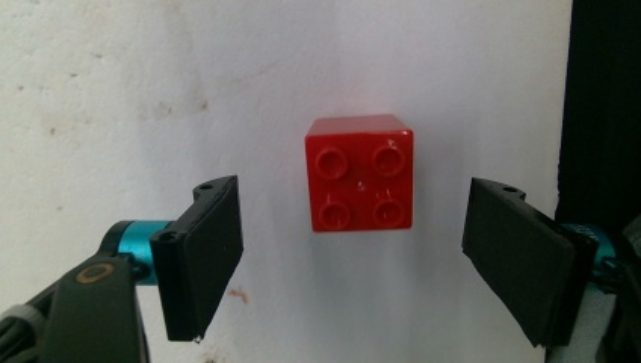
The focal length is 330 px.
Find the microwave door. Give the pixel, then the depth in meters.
Not in frame

Is the gap between the camera and point (x=413, y=106) smaller than 0.06 m? True or false?
False

Could you estimate how far the small red four-stud brick located at (x=360, y=174) is from the camera, in meters?
0.094 m

i need the depth for point (x=262, y=226)
(in meters)
0.151 m

